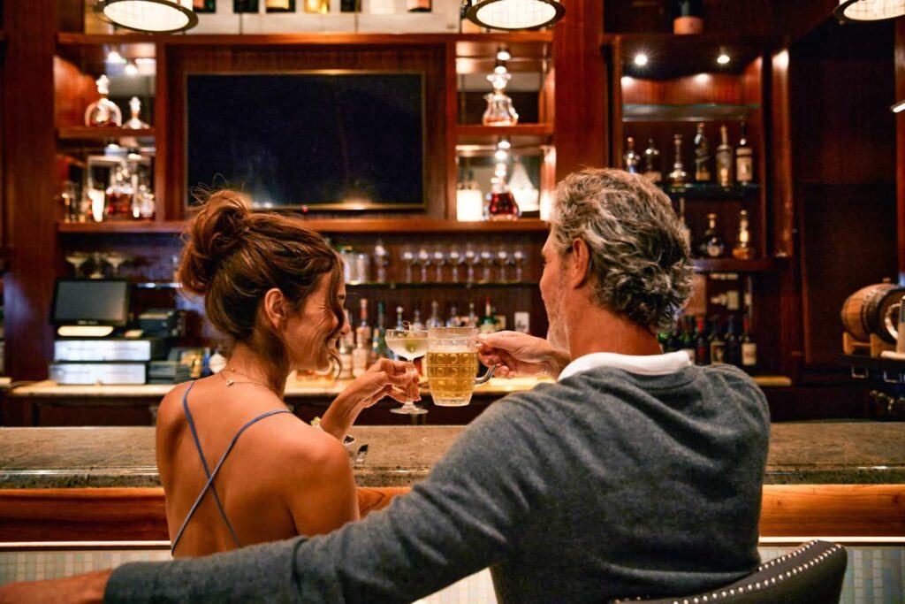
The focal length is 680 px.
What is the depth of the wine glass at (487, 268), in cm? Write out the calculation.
Edge pixels: (486, 250), (486, 283)
Actual span: about 22.1 cm
Span in pixels = 283 - 250 = 33 px
Depth = focal length * actual span / span in pixels = 680 * 22.1 / 33 = 455.4 cm
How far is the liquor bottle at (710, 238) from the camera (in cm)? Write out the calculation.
Edge pixels: (715, 213), (704, 256)
Actual span: about 29.1 cm
Span in pixels = sqrt((715 - 704)^2 + (256 - 213)^2) = 44 px
Depth = focal length * actual span / span in pixels = 680 * 29.1 / 44 = 449.7 cm
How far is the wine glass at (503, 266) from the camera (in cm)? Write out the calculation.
Edge pixels: (501, 250), (505, 282)
Actual span: about 21.8 cm
Span in pixels = sqrt((505 - 501)^2 + (282 - 250)^2) = 32 px
Depth = focal length * actual span / span in pixels = 680 * 21.8 / 32 = 463.2 cm
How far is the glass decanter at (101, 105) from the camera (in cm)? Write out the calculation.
Edge pixels: (103, 74), (103, 126)
Actual span: about 33.9 cm
Span in pixels = 126 - 74 = 52 px
Depth = focal length * actual span / span in pixels = 680 * 33.9 / 52 = 443.3 cm
